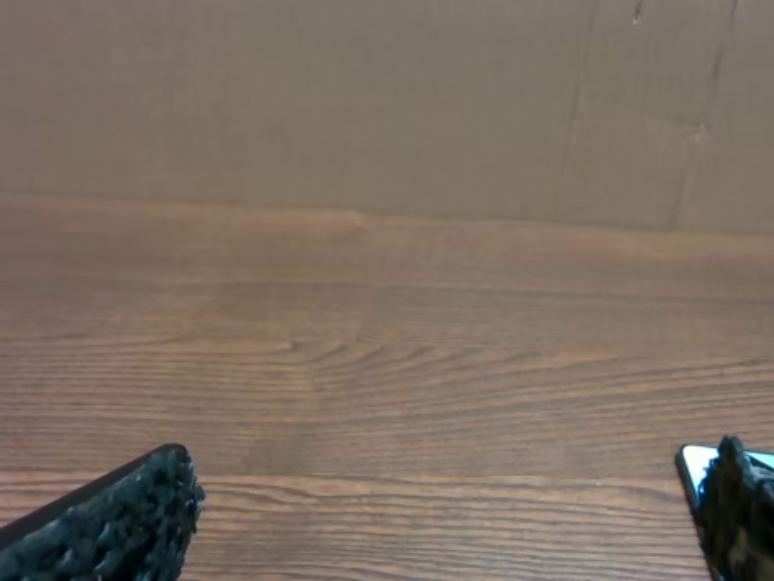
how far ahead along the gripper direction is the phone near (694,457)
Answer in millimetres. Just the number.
169
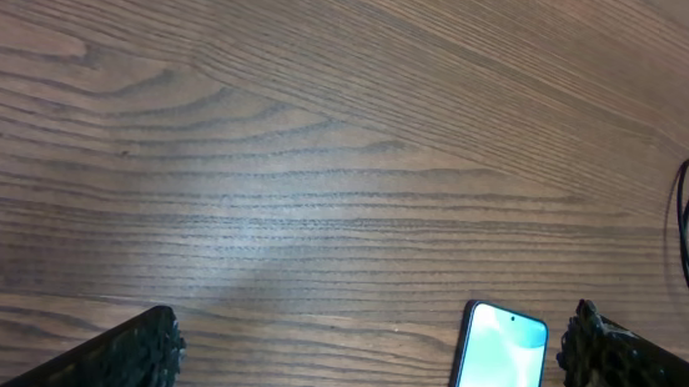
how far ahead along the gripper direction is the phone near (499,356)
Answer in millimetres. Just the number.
131
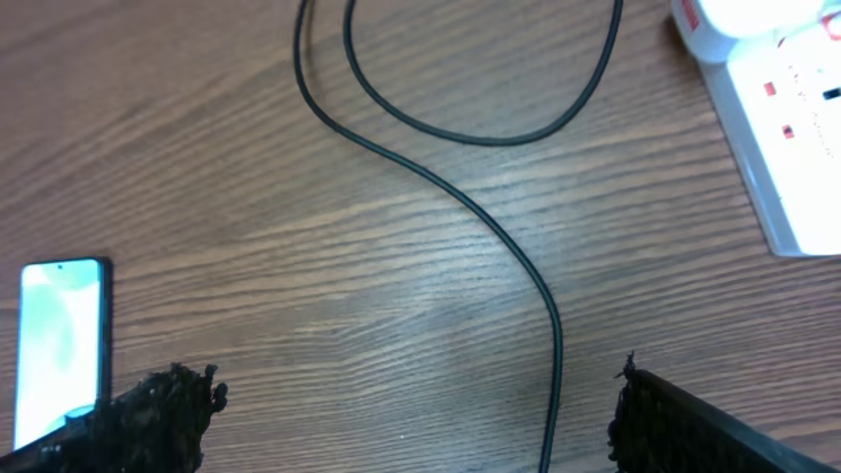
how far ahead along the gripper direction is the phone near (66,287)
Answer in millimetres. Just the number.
186
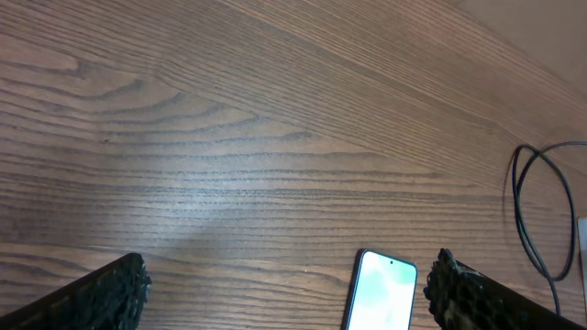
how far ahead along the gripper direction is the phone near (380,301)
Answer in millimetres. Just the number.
125
